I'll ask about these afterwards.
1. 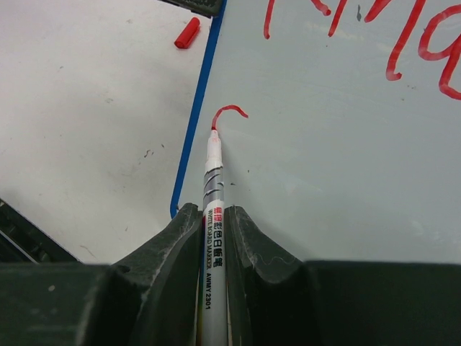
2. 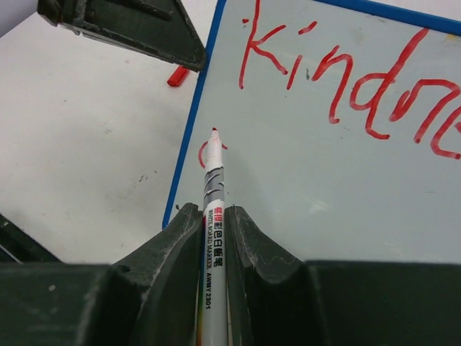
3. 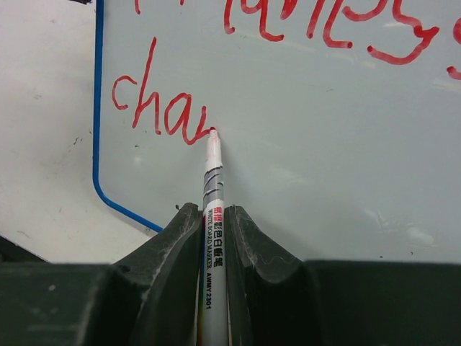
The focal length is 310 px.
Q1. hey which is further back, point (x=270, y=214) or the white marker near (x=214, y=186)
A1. Point (x=270, y=214)

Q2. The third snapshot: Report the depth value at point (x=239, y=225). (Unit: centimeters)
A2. 10.9 cm

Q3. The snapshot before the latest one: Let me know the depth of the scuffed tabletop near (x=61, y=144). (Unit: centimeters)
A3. 35.8 cm

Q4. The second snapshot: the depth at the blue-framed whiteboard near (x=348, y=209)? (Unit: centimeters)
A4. 18.7 cm

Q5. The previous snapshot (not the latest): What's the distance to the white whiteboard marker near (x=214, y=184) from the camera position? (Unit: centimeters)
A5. 15.2 cm

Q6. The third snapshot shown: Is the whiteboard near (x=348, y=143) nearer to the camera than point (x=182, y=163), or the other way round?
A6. The whiteboard near (x=348, y=143)

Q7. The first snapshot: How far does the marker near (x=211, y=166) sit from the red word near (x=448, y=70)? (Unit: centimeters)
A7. 10.9 cm

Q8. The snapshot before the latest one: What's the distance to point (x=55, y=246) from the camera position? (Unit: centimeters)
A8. 29.6 cm

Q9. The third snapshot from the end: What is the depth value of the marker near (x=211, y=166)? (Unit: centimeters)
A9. 16.2 cm

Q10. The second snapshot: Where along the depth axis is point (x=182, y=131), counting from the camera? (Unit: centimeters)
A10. 35.7 cm

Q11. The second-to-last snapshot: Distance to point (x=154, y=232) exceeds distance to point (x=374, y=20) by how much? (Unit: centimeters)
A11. 13.7 cm

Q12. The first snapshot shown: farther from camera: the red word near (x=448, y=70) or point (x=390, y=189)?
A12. Point (x=390, y=189)

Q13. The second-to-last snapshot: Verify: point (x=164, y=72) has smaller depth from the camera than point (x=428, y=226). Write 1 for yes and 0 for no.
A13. 0

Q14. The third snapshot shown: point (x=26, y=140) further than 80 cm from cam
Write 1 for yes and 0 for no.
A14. 0

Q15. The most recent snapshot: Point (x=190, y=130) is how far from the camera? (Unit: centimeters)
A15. 19.8 cm

